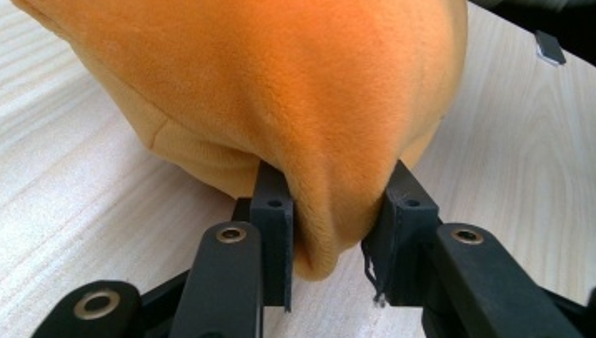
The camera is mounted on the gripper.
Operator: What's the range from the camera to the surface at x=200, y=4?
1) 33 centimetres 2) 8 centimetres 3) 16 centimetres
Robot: 2
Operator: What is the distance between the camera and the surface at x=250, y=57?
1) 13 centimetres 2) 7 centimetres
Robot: 2
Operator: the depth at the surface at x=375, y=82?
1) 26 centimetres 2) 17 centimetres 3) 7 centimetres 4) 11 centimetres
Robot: 3
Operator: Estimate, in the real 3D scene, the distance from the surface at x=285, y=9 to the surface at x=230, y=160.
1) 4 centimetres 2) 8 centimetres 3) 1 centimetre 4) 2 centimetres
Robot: 1
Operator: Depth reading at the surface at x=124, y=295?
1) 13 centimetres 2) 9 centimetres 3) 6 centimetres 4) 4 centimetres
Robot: 3
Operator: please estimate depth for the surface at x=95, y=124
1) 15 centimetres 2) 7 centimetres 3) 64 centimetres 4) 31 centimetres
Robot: 1
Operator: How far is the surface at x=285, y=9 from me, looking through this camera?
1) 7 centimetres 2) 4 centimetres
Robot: 1
